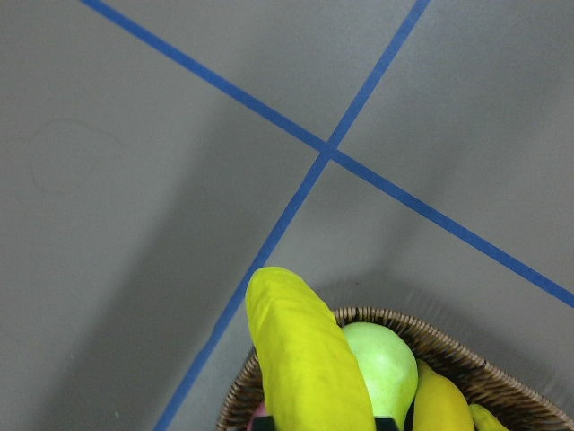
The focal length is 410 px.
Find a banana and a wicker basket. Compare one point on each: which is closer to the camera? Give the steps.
Banana: pixel (314, 382), depth ≈ 14.6 cm
Wicker basket: pixel (521, 409), depth ≈ 32.6 cm
Comparison: 14.6 < 32.6
Closer: banana
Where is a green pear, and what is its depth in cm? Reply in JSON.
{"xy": [387, 363], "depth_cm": 28.8}
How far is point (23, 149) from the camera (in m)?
0.372
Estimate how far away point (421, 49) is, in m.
0.359
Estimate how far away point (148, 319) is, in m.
0.367
